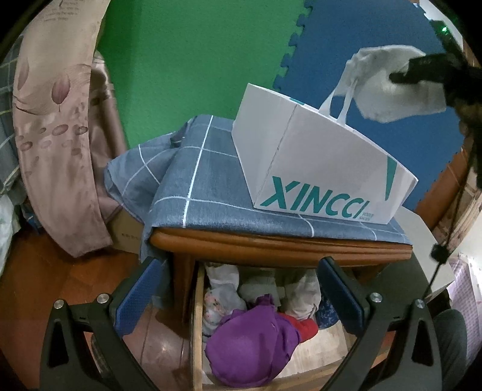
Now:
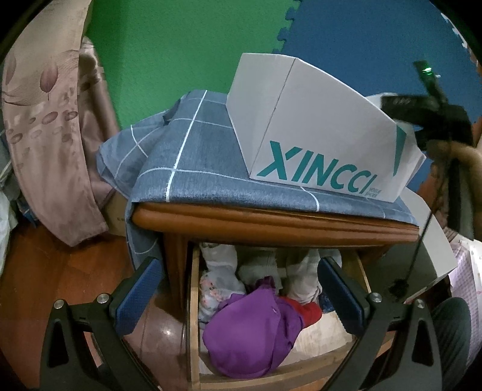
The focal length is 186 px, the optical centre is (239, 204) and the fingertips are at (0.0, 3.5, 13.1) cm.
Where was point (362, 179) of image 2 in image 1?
[355, 205]
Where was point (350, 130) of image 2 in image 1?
[344, 164]
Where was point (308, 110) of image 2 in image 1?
[306, 150]
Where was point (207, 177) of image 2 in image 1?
[217, 207]
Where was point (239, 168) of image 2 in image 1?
[245, 198]
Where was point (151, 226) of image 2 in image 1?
[167, 248]
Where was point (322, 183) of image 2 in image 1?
[317, 211]
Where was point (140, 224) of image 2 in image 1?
[158, 245]
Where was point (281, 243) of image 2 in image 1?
[280, 264]
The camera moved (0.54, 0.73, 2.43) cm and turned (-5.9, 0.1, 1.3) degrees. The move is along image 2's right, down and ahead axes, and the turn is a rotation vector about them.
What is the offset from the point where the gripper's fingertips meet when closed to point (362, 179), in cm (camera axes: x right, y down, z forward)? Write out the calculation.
Same point in image 1: (355, 205)
Lens distortion: too large to triangulate
Depth ~ 19.3 cm
Right of the camera ~ 15.3 cm
Down from the camera ~ -3.1 cm
From the fingertips = (right, down, depth) - fingertips = (15.3, -3.1, 19.3) - (0.0, 3.5, 13.1) = (15.3, -6.6, 6.2) cm
Between the fingers? no
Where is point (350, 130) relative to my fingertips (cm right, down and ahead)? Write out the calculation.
Same point in image 1: (344, 164)
Lens distortion: too large to triangulate
Depth ~ 14.0 cm
Right of the camera ~ 10.3 cm
Down from the camera ~ -6.9 cm
From the fingertips = (right, down, depth) - fingertips = (10.3, -6.9, 14.0) - (0.0, 3.5, 13.1) = (10.3, -10.4, 0.9) cm
Between the fingers? no
